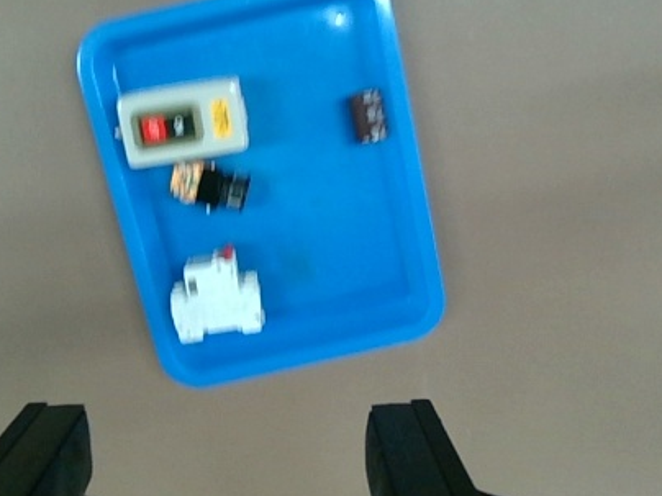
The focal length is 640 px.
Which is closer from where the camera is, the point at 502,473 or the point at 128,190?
the point at 128,190

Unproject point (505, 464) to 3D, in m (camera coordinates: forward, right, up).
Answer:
(0.680, 0.175, -0.218)

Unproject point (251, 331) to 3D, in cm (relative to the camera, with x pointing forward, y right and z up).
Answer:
(60.1, -7.6, -7.8)

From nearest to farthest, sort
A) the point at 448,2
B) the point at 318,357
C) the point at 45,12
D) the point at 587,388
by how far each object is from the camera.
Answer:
1. the point at 45,12
2. the point at 448,2
3. the point at 318,357
4. the point at 587,388

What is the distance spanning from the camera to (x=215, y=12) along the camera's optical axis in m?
0.496

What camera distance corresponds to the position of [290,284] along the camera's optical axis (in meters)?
0.597

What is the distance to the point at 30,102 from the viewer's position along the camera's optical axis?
52.1cm

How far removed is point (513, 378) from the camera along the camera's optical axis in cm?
65.4

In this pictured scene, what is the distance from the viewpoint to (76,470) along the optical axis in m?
0.163

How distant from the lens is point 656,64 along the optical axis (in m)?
0.582

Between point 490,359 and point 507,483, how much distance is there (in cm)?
14.2

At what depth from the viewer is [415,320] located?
23.27 inches

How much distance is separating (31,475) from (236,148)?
392 mm

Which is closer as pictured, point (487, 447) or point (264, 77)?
point (264, 77)

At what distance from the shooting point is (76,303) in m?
0.577

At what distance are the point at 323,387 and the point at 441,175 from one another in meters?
0.232

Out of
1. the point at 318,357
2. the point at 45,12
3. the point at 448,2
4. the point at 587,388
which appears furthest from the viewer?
the point at 587,388

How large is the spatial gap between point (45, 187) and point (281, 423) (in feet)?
1.045

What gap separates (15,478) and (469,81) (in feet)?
1.673

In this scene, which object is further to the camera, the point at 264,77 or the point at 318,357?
the point at 318,357

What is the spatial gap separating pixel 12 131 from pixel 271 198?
0.236 m

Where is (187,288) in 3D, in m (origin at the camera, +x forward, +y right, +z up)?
(0.549, -0.125, -0.035)

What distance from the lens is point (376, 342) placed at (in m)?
0.587
